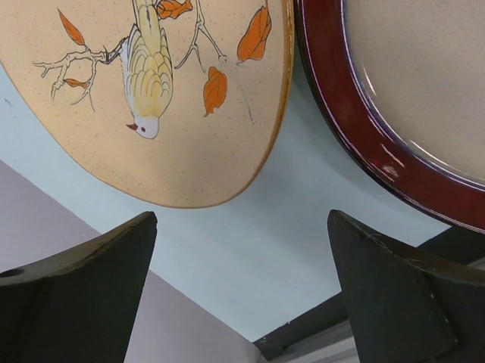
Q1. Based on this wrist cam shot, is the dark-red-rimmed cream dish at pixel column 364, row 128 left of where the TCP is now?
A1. no

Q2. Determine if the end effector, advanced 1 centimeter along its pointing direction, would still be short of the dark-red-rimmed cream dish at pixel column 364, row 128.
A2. yes

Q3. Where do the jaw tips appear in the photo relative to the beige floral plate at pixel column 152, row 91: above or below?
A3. Below.

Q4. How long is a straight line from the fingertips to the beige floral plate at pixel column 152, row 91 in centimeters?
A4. About 9.6 centimeters.

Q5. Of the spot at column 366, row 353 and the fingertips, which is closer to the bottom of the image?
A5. The spot at column 366, row 353.

